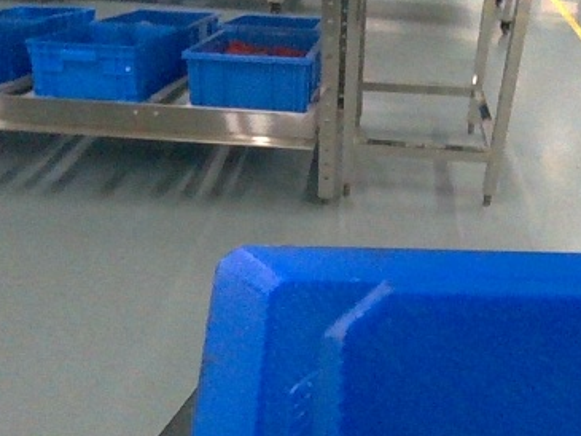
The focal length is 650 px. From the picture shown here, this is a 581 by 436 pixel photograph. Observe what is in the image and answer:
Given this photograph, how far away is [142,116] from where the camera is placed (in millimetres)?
1860

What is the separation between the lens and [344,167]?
2.092m

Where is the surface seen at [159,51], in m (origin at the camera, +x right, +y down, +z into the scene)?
(-0.399, -0.515, 2.031)

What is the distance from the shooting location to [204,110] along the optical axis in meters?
1.825

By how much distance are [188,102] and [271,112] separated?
0.311 m

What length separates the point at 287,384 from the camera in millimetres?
64

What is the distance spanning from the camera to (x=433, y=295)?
6.3cm

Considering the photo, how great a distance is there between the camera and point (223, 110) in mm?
1816

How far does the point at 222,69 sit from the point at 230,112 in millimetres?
119

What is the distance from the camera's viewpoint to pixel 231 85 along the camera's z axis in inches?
71.48

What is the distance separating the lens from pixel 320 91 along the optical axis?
1.879 metres

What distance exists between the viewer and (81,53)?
1.858m

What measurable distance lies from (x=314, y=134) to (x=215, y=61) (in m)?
0.335

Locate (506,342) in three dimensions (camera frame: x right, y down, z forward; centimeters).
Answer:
(2.1, 1.2, 6.2)

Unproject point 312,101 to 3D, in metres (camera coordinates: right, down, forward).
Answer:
(0.068, -0.348, 1.911)
